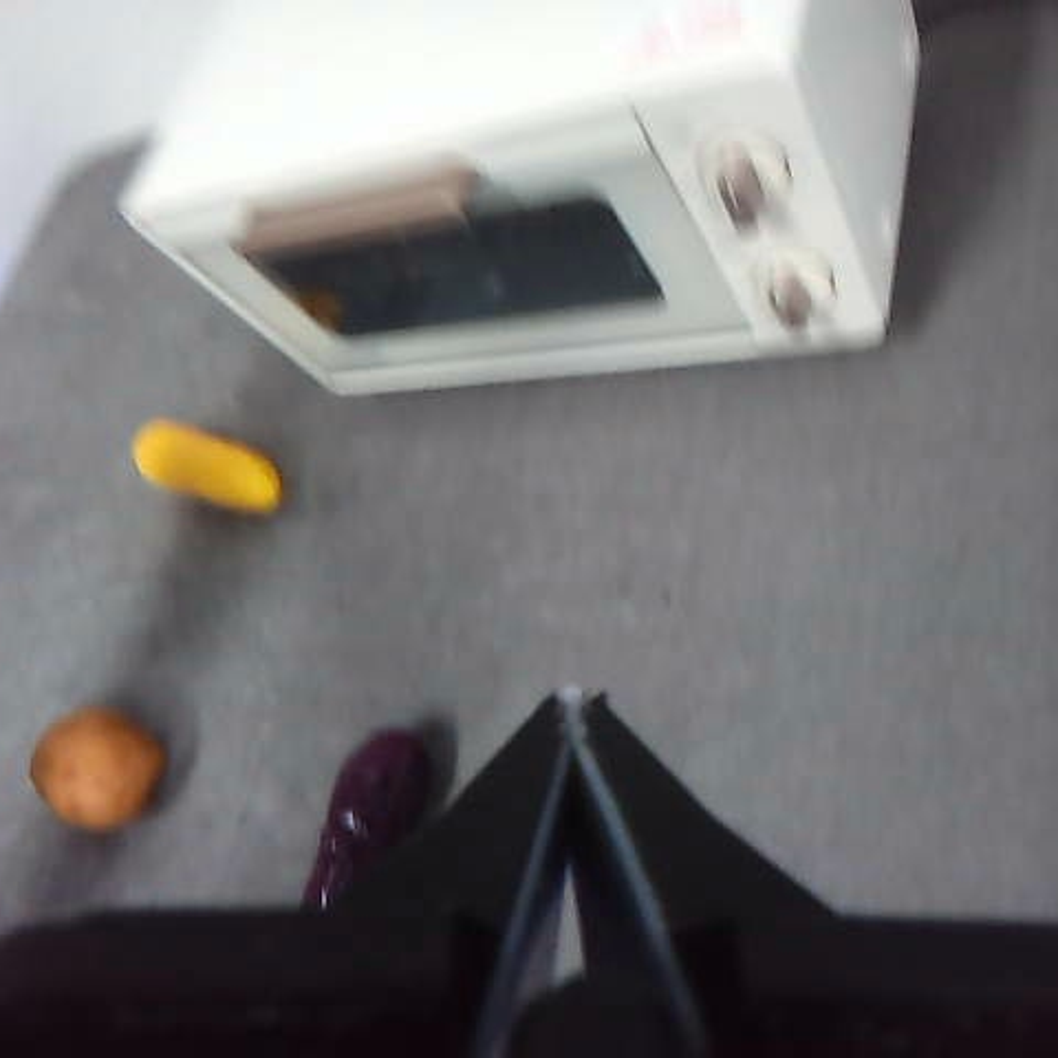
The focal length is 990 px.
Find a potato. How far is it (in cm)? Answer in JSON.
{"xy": [95, 765], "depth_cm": 56.8}
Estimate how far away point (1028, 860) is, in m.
0.39
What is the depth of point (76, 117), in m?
1.00
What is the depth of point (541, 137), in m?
0.41
